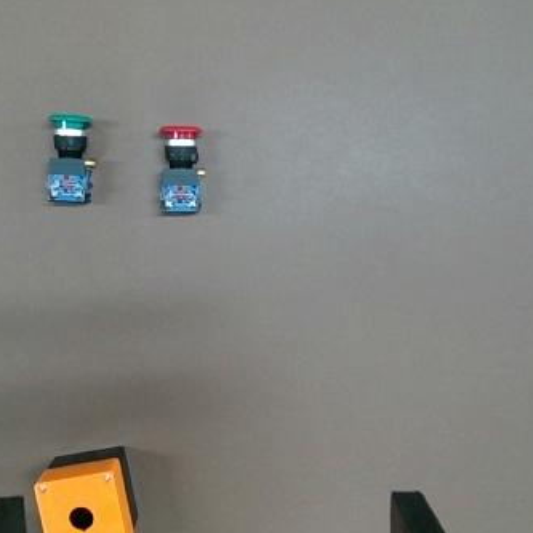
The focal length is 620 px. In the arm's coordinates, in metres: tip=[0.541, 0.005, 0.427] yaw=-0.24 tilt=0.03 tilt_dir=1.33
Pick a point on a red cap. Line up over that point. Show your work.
Red cap: pixel (173, 132)
Spot straight below the gripper: (234, 300)
Gap right in the image ≈ -0.052 m
Gap up in the image ≈ 0.156 m
Image right, in the arm's axes = (cos(yaw), sin(yaw)) = (cos(-0.24), sin(-0.24)) = (0.971, -0.238)
Image up, in the arm's axes = (-sin(yaw), cos(yaw)) = (0.238, 0.971)
Move = gap right * image right + gap up * image up = -0.052 * (0.971, -0.238) + 0.156 * (0.238, 0.971) = (-0.013, 0.164) m
New position = tip + move = (0.541, 0.005) + (-0.013, 0.164) = (0.528, 0.169) m
Length of the move = sqrt((-0.013)^2 + 0.164^2) = 0.165 m
Lined up already (within 0.02 m)? 0.165 >= 0.02, so no
